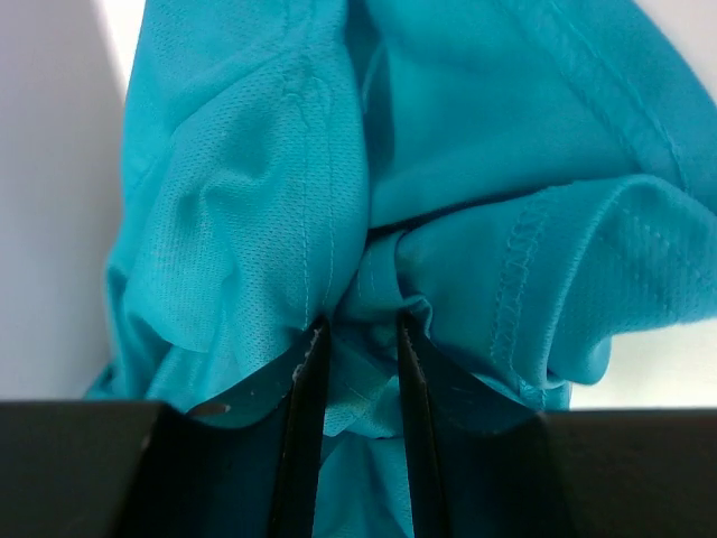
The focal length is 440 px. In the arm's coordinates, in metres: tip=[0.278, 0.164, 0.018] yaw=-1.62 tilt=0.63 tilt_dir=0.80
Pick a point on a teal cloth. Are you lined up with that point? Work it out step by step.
Teal cloth: pixel (489, 167)
Spot straight below the gripper: (359, 325)
Error right in the image ~ 0.033 m
Error up in the image ~ 0.055 m
Image right, in the arm's axes = (cos(yaw), sin(yaw)) = (cos(-1.62), sin(-1.62)) = (-0.049, -0.999)
Image up, in the arm's axes = (-sin(yaw), cos(yaw)) = (0.999, -0.049)
Move = error right * image right + error up * image up = 0.033 * (-0.049, -0.999) + 0.055 * (0.999, -0.049) = (0.053, -0.036) m
New position = tip + move = (0.278, 0.164) + (0.053, -0.036) = (0.331, 0.128) m
Distance to move = sqrt(0.053**2 + (-0.036)**2) = 0.064 m
Lined up (within 0.02 m)? 0.064 >= 0.02, so no
